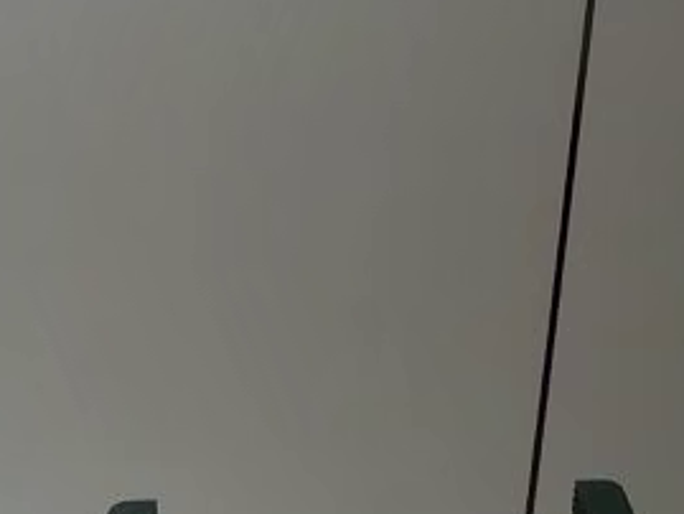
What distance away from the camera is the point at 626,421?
0.523 metres

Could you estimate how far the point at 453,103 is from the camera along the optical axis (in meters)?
0.491

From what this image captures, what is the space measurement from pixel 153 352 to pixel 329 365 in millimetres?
94

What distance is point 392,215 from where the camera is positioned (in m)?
0.508

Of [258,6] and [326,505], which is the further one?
[326,505]

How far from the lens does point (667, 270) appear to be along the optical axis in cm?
50.1

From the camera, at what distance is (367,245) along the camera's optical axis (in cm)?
51.3

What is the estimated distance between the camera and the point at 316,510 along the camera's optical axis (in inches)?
21.72

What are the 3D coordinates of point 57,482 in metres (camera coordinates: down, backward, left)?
(0.125, -0.562, 0.159)

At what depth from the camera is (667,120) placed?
48.3cm

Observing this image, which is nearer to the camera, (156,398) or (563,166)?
(563,166)

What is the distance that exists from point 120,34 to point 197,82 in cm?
4.5

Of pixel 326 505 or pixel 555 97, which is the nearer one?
pixel 555 97

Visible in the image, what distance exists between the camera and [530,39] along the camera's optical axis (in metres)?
0.480

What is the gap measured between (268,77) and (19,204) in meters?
0.148

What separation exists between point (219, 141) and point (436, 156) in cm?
10.9

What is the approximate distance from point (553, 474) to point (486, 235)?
135mm

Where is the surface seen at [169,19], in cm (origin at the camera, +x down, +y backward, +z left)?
(-11.8, -49.2, 8.6)

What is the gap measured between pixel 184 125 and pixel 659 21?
23.7cm

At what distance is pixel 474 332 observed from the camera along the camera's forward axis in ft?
1.702

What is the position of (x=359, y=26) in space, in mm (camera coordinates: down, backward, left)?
(-112, -485, -9)
